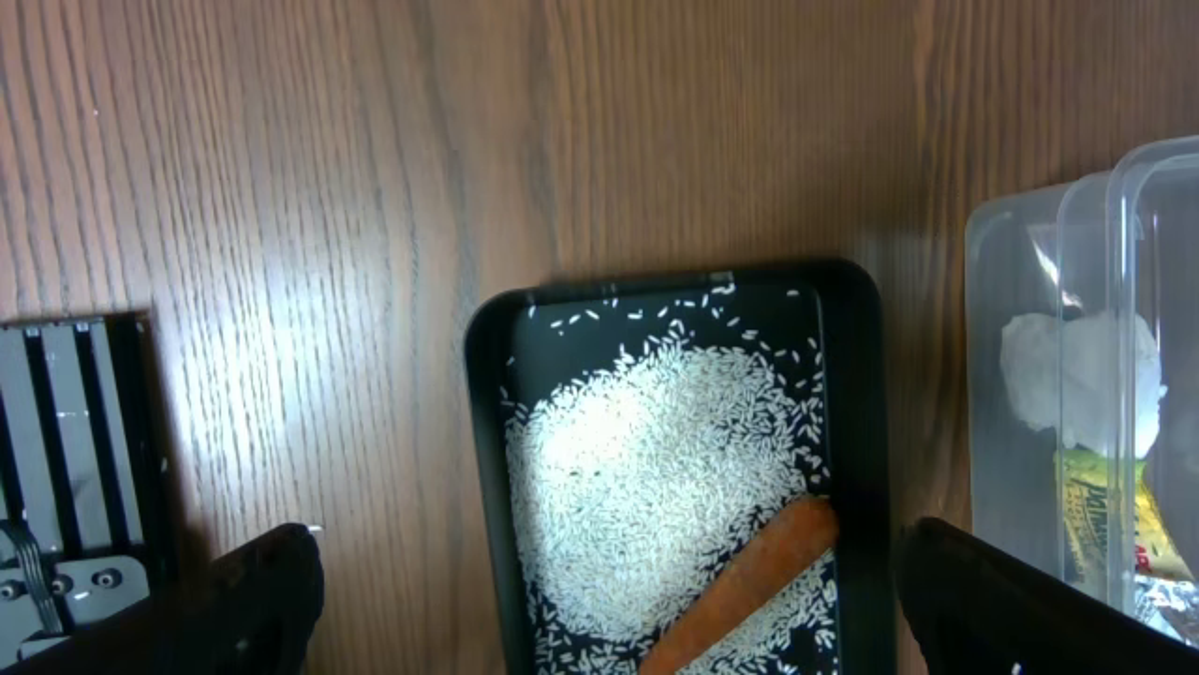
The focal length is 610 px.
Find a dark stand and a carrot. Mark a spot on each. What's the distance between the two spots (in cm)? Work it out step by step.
Dark stand: pixel (75, 469), depth ≈ 26.3 cm
Carrot: pixel (750, 578), depth ≈ 30.2 cm
Difference across the image ≈ 31.0 cm
Depth difference = 30.2 - 26.3 = 3.9 cm
Straight-line distance = √(difference across the image² + depth difference²) = √(31.0² + 3.9²) = 31.2 cm
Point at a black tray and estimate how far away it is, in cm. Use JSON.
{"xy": [484, 469], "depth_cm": 29.8}
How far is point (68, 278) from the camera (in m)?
0.274
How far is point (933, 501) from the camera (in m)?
0.333
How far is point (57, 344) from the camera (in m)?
0.258
